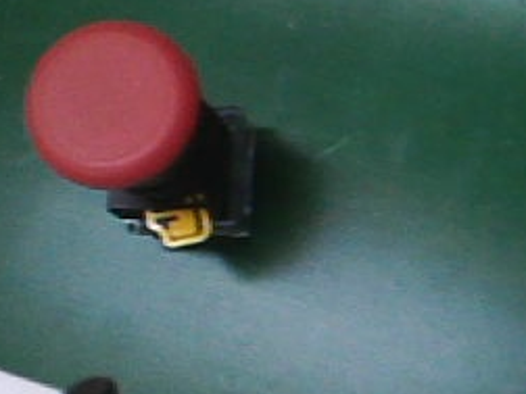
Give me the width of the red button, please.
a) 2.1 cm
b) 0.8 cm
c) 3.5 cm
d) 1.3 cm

c

